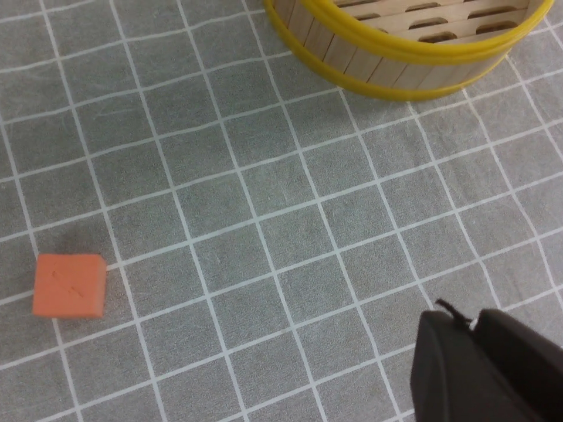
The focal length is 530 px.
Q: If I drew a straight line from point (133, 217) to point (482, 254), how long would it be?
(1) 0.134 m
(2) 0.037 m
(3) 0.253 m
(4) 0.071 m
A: 3
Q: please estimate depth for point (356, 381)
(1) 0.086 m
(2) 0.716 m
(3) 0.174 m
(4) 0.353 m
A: 4
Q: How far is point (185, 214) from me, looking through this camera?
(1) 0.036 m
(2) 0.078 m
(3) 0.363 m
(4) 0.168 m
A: 3
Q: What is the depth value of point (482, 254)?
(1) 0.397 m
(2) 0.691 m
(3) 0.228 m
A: 1
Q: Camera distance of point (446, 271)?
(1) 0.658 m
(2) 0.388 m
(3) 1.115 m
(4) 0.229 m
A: 2
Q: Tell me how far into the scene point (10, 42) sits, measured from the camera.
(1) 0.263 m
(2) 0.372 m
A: 2
